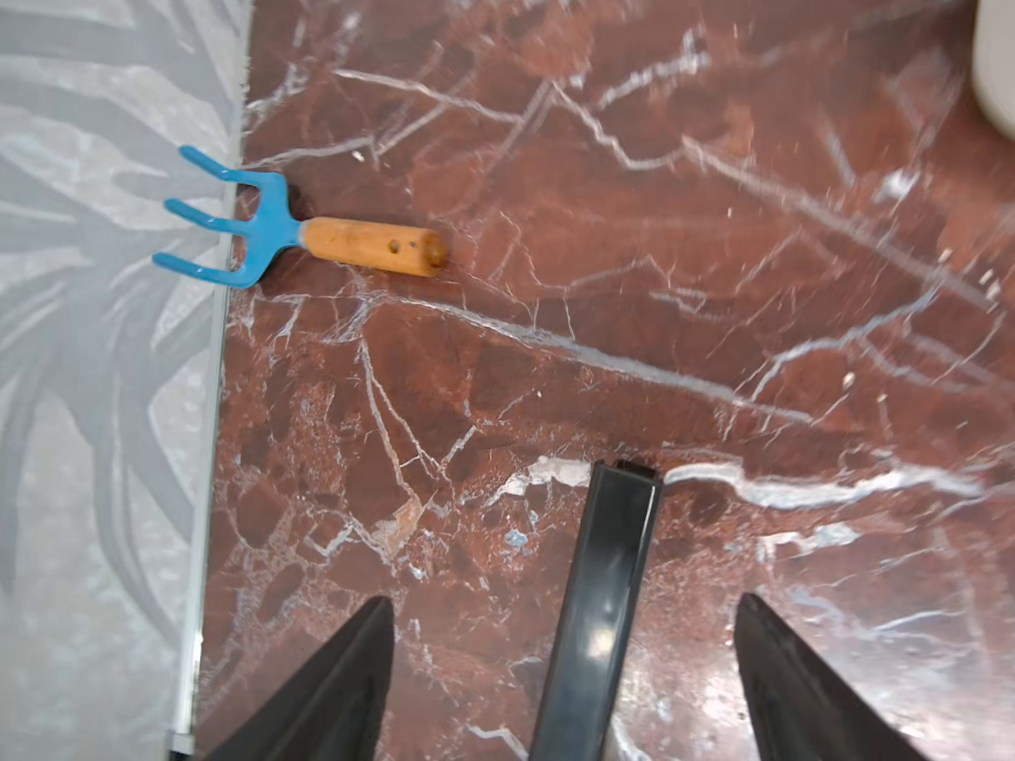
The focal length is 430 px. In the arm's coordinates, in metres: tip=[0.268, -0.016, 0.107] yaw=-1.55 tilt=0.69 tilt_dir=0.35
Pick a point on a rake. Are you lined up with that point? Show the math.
Rake: at (266, 224)
Where the gripper would land, going straight down: (608, 557)
Offset right in the image ≈ -0.211 m
Offset up in the image ≈ 0.165 m
Image right, in the arm's axes = (cos(yaw), sin(yaw)) = (cos(-1.55), sin(-1.55)) = (0.021, -1.000)
Image up, in the arm's axes = (-sin(yaw), cos(yaw)) = (1.000, 0.021)
Move = offset right · image right + offset up · image up = -0.211 · (0.021, -1.000) + 0.165 · (1.000, 0.021) = (0.161, 0.214) m
Target = tip + move = (0.268, -0.016) + (0.161, 0.214) = (0.429, 0.198) m
Length of the move = √(0.161² + 0.214²) = 0.268 m
Lined up (within 0.02 m)? 0.268 ≥ 0.02, so no
